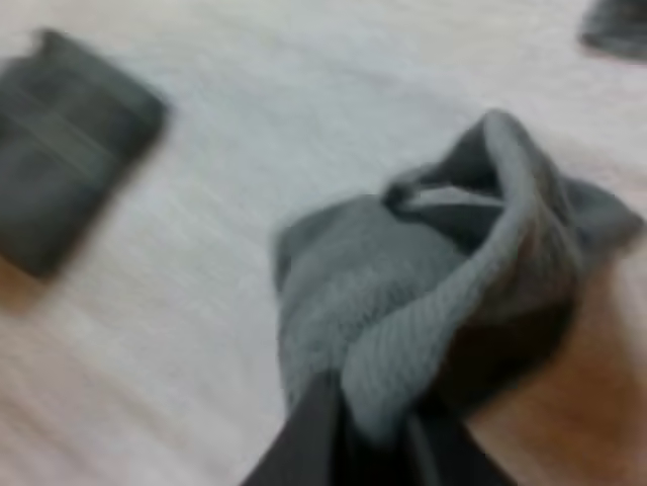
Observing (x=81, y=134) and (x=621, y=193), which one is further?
(x=81, y=134)

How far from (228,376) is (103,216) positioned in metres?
0.141

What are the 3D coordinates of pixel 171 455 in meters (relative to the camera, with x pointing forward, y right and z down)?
(0.347, -0.089, 0.113)

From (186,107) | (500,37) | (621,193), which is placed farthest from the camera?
(186,107)

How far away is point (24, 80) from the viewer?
400 mm

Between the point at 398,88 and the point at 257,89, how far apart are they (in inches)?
3.71

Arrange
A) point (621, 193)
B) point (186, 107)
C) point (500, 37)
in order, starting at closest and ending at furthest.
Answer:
point (621, 193) < point (500, 37) < point (186, 107)

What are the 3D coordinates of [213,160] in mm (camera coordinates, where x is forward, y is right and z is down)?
(398, -75, -59)

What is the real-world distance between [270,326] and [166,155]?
0.141 metres

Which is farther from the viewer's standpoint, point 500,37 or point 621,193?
point 500,37

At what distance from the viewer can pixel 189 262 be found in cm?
38.0

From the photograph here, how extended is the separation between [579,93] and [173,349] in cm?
27.4

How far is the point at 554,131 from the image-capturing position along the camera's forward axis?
34.3cm

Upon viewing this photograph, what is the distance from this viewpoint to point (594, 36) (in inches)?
13.83

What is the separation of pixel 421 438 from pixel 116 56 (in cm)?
43.1

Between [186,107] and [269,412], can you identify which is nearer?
[269,412]

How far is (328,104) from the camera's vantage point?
15.23 inches

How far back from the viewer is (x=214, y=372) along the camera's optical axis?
1.163ft

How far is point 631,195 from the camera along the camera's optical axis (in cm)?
32.2

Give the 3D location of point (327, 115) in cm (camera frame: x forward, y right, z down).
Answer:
(38.5, -0.2, -8.5)

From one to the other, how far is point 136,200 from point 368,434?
34.1cm

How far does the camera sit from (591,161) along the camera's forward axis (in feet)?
1.092

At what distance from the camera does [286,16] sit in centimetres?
41.6
